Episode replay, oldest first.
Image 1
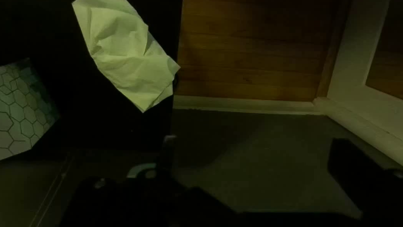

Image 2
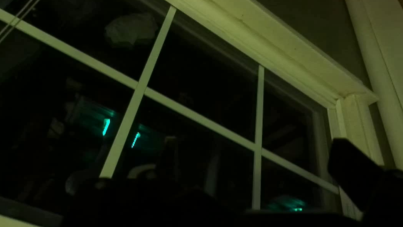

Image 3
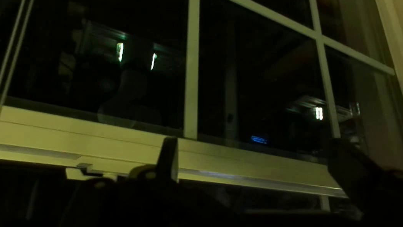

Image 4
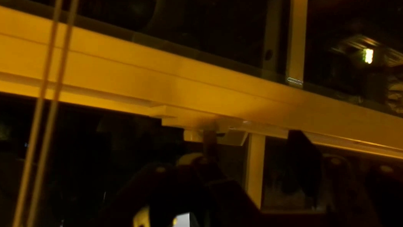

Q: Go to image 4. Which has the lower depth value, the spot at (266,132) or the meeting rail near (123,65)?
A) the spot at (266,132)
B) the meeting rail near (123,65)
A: B) the meeting rail near (123,65)
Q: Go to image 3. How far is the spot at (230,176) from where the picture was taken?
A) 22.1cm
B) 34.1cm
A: B) 34.1cm
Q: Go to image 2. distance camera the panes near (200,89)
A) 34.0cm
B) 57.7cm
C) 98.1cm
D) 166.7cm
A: B) 57.7cm
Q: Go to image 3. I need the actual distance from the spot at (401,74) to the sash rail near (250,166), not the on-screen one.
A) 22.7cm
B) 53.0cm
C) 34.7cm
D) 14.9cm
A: B) 53.0cm
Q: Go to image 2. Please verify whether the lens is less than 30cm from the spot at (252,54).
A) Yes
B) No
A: B) No
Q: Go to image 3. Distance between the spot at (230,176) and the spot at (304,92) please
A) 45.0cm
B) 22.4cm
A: B) 22.4cm
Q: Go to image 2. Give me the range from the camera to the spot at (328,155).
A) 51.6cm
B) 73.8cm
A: B) 73.8cm
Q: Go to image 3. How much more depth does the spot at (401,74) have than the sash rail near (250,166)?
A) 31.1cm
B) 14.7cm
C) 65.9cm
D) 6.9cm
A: A) 31.1cm
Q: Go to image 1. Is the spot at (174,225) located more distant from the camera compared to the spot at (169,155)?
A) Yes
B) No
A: B) No
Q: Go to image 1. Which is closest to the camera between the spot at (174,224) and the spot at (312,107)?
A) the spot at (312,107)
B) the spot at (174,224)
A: B) the spot at (174,224)
